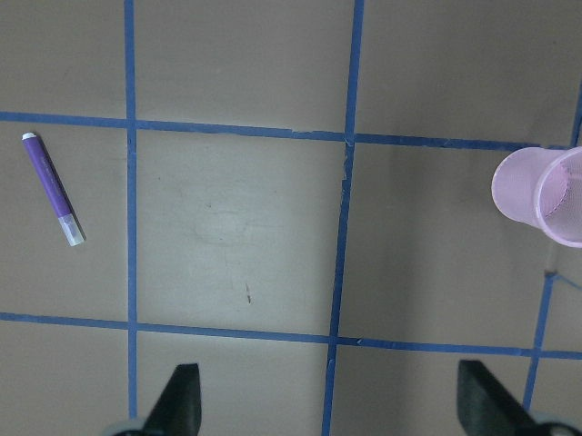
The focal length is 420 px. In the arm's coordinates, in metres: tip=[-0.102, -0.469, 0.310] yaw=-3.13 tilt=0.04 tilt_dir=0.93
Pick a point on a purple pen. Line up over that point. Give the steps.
Purple pen: pixel (33, 145)
Going straight down, the gripper lands at: (313, 228)
Gap right in the image ≈ -0.306 m
Gap up in the image ≈ 0.101 m
Image right, in the arm's axes = (cos(yaw), sin(yaw)) = (cos(-3.13), sin(-3.13)) = (-1.000, -0.012)
Image up, in the arm's axes = (-sin(yaw), cos(yaw)) = (0.012, -1.000)
Move = gap right × image right + gap up × image up = -0.306 × (-1.000, -0.012) + 0.101 × (0.012, -1.000) = (0.307, -0.097) m
Goal = tip + move = (-0.102, -0.469) + (0.307, -0.097) = (0.205, -0.566) m
Distance to move = √(0.307² + (-0.097)²) = 0.322 m
Already lined up (within 0.02 m)? 0.322 ≥ 0.02, so no
